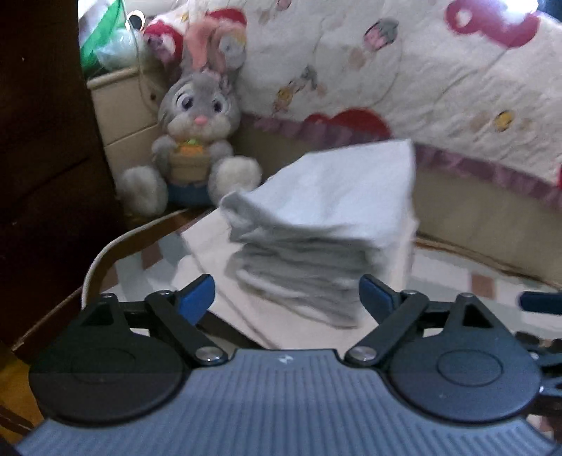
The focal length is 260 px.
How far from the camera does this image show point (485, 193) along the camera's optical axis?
1.339 ft

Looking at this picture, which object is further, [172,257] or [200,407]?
[172,257]

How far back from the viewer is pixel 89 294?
28.9cm

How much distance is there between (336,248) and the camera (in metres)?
0.21

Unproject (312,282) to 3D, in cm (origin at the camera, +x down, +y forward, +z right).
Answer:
(5.7, 23.2, 2.7)

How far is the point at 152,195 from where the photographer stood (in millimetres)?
478

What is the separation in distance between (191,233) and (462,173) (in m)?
0.48

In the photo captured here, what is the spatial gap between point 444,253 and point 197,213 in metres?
0.58

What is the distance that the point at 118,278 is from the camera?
0.35m

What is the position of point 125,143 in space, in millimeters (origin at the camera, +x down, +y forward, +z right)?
(-181, 532, -379)

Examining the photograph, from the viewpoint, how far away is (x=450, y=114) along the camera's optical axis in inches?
14.83

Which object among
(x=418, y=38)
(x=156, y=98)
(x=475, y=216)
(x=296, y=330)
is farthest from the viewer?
(x=156, y=98)

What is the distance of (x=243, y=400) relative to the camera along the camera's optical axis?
0.147 feet

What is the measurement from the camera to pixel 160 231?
0.49m

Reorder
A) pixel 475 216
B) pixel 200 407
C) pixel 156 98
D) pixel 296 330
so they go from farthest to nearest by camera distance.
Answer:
pixel 156 98
pixel 475 216
pixel 296 330
pixel 200 407

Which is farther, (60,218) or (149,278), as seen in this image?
(149,278)

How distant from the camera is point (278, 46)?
48.9 cm

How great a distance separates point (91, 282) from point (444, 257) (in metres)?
0.65

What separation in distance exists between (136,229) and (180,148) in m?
0.20

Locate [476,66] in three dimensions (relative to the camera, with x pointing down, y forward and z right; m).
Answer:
(-0.271, 0.306, 0.343)

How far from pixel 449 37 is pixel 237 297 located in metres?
0.55

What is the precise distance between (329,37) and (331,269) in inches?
18.35

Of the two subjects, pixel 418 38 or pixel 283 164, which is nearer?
pixel 418 38
